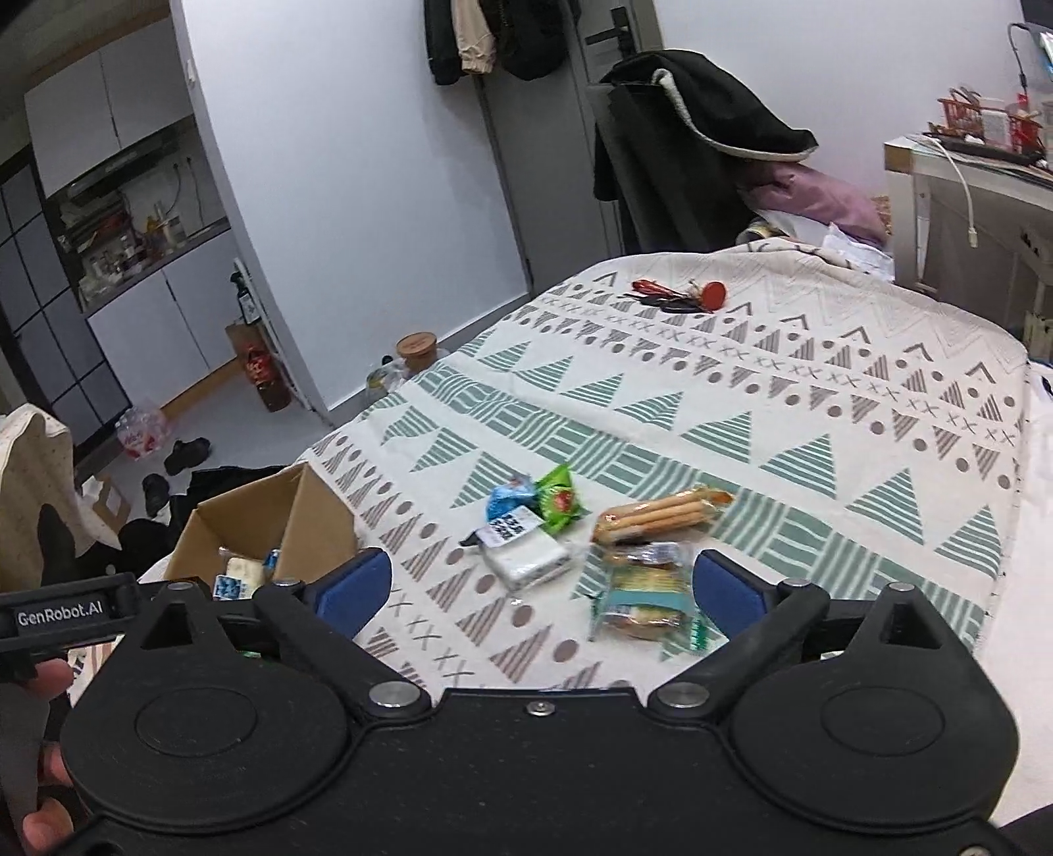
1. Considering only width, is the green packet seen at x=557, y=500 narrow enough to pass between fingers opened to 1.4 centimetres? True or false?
false
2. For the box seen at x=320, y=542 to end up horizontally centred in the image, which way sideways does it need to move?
right
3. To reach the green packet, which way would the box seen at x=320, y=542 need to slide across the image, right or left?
right
